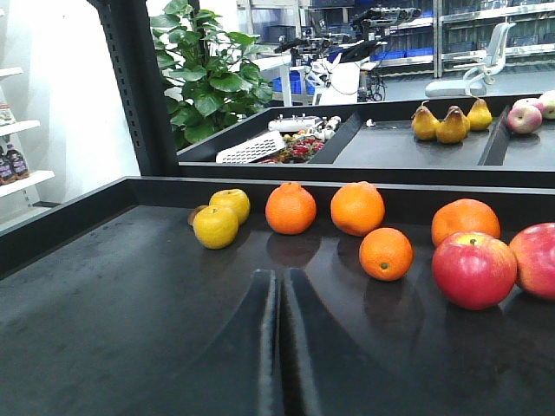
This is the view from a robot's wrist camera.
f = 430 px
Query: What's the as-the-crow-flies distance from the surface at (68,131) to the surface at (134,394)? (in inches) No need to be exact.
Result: 99 inches
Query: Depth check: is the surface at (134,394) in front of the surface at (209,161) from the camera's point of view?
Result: yes
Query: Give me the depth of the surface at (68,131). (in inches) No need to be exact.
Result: 104 inches
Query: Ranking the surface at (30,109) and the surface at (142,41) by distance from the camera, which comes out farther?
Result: the surface at (30,109)
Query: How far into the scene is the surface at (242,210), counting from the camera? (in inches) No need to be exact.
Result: 33 inches
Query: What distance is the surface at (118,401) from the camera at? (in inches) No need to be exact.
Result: 19 inches
